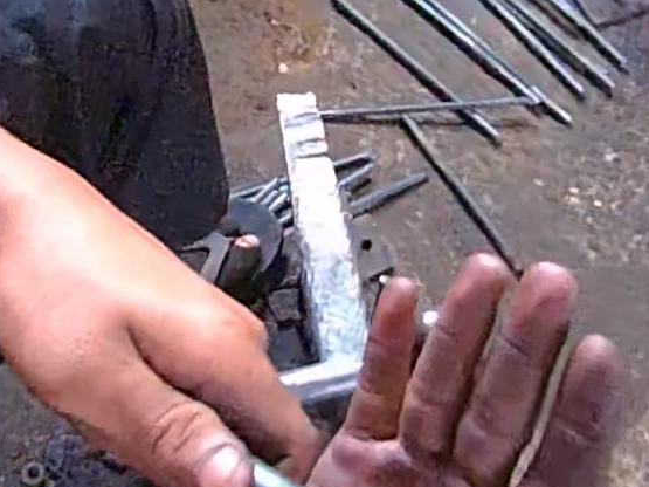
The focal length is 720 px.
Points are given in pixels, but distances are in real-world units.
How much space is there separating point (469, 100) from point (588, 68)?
213 mm

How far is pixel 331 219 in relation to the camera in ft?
1.899

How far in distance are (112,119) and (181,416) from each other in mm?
194

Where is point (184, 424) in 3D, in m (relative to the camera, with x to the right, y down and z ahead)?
(-0.041, 0.053, 0.214)

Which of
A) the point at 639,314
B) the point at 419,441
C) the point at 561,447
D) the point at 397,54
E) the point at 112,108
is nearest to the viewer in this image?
the point at 561,447

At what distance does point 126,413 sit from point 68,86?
0.620 feet

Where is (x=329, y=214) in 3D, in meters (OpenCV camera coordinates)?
(0.004, -0.023, 0.581)

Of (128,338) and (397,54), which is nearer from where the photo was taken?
(128,338)

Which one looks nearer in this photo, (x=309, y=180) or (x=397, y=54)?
(x=309, y=180)

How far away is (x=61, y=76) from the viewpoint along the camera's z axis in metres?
0.334

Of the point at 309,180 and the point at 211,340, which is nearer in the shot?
the point at 211,340

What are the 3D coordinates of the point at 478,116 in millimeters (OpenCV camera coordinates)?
(226, -186, 1051)

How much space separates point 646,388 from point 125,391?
85.9 centimetres

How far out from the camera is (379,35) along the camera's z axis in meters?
1.122

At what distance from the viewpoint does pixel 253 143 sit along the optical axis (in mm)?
1002

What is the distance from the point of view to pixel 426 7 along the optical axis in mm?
1150

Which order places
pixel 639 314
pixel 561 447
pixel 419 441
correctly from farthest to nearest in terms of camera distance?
1. pixel 639 314
2. pixel 419 441
3. pixel 561 447

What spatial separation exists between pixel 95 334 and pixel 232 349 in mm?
41

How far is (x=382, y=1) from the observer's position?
114.0cm

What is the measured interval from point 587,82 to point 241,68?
53.5 centimetres

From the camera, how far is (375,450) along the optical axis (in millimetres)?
249

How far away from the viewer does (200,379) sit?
0.223 m

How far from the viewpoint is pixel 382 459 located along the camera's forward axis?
0.809 ft
